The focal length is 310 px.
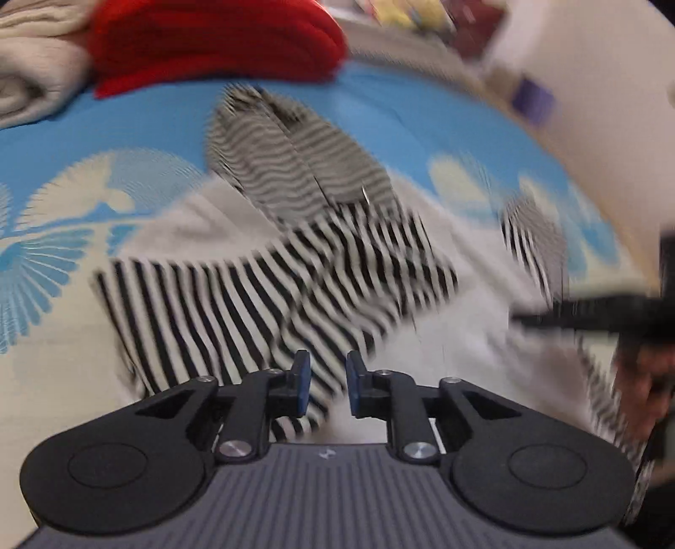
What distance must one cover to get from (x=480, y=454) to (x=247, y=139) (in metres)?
0.438

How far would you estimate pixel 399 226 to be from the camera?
1.232 feet

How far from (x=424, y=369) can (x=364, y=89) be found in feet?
2.374

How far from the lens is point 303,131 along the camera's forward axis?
43.7cm

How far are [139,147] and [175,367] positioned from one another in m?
0.347

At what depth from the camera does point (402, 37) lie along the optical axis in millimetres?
996

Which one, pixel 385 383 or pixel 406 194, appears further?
pixel 406 194

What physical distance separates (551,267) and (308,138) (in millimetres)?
450

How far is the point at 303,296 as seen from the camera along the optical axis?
0.285 m

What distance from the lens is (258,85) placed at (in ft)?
1.900

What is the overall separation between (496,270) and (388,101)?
54.0 cm

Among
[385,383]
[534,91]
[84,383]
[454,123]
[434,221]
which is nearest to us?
[385,383]

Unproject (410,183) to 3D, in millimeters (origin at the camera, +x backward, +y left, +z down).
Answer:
(-424, -113, -143)

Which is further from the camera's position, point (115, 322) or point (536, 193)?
point (536, 193)

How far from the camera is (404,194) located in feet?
1.345

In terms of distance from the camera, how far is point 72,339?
19.7 centimetres

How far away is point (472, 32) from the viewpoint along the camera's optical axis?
3.398 feet

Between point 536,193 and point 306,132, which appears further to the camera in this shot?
point 536,193

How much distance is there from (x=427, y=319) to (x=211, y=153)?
34.9cm

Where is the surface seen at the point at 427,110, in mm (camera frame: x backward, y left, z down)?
(-721, -257, -465)

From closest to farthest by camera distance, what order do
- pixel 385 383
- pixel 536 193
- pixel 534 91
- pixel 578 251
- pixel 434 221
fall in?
pixel 385 383 < pixel 434 221 < pixel 578 251 < pixel 536 193 < pixel 534 91

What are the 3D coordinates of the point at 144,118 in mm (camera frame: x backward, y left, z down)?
(-416, 328, -287)

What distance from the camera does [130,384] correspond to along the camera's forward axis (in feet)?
0.643
